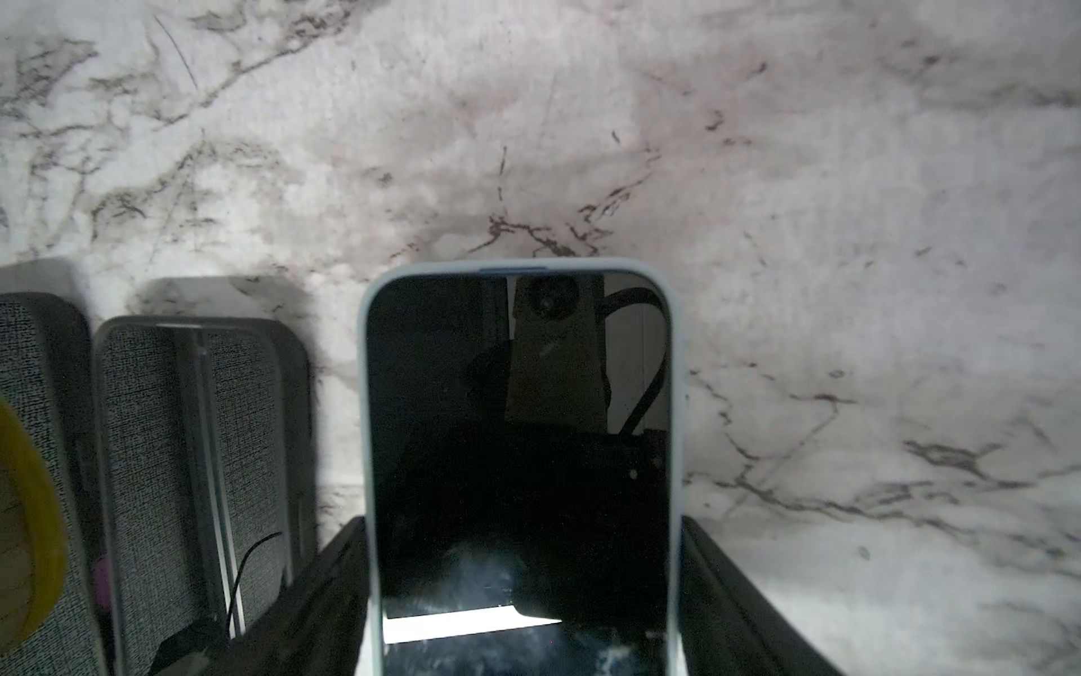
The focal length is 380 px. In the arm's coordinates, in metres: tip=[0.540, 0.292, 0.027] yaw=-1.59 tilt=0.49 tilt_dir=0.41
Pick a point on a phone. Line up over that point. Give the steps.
Phone: at (557, 397)
Going straight down, the gripper lands at: (521, 541)
Offset right in the image ≈ 0.010 m
Offset up in the image ≈ 0.035 m
Image right, in the arm's axes = (cos(yaw), sin(yaw)) = (cos(-1.59), sin(-1.59)) = (-0.019, -1.000)
Image up, in the arm's axes = (-sin(yaw), cos(yaw)) = (1.000, -0.019)
Move = offset right × image right + offset up × image up = 0.010 × (-0.019, -1.000) + 0.035 × (1.000, -0.019) = (0.035, -0.011) m
Target = tip + move = (0.540, 0.292) + (0.035, -0.011) = (0.575, 0.281) m
Length of the move = √(0.035² + (-0.011)²) = 0.037 m
Lined up before moving (within 0.02 m)? 0.037 ≥ 0.02, so no
